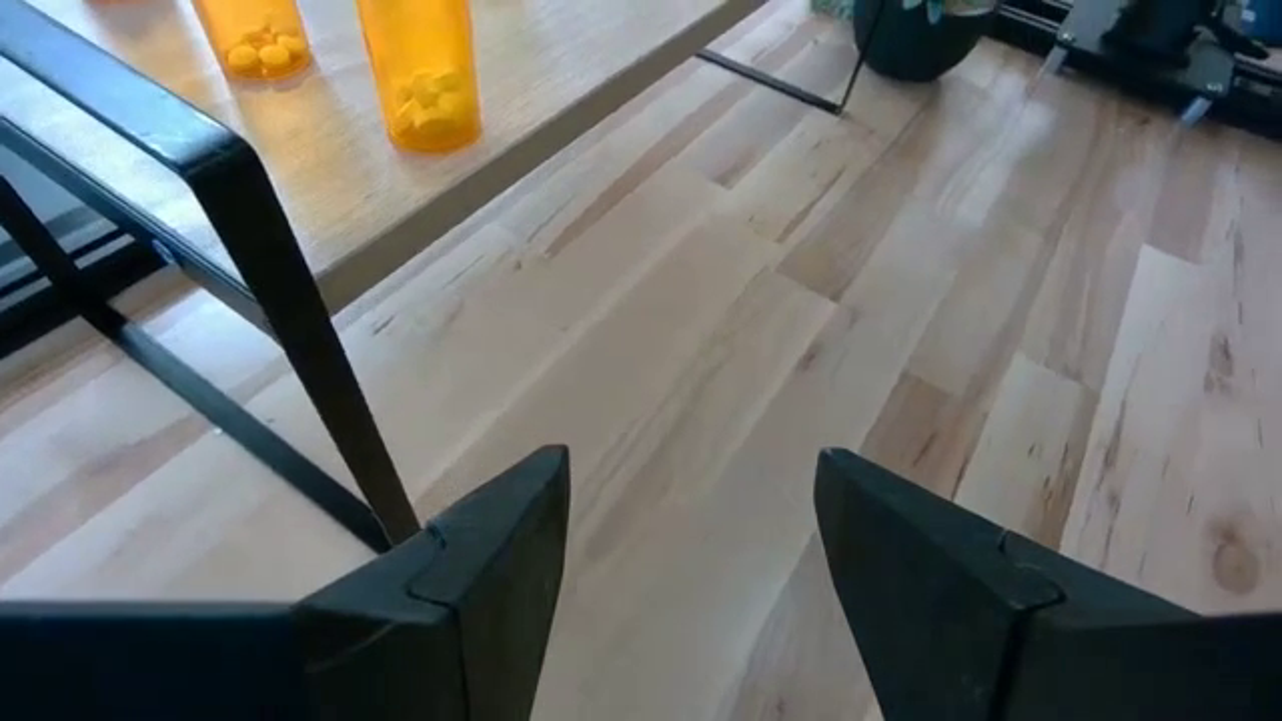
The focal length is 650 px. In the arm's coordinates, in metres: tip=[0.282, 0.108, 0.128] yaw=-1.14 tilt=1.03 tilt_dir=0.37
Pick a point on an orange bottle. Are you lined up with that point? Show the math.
Orange bottle: at (429, 93)
Where the gripper would land, going straight down: (637, 687)
Gap right in the image: about -0.061 m
Gap up in the image: about 0.087 m
Image right, in the arm's axes = (cos(yaw), sin(yaw)) = (cos(-1.14), sin(-1.14)) = (0.418, -0.909)
Image up, in the arm's axes = (-sin(yaw), cos(yaw)) = (0.909, 0.418)
Move = gap right * image right + gap up * image up = -0.061 * (0.418, -0.909) + 0.087 * (0.909, 0.418) = (0.054, 0.092) m
Goal = tip + move = (0.282, 0.108) + (0.054, 0.092) = (0.336, 0.200) m
Length of the move = sqrt(0.054^2 + 0.092^2) = 0.107 m
Lined up (within 0.02 m)? 0.107 >= 0.02, so no
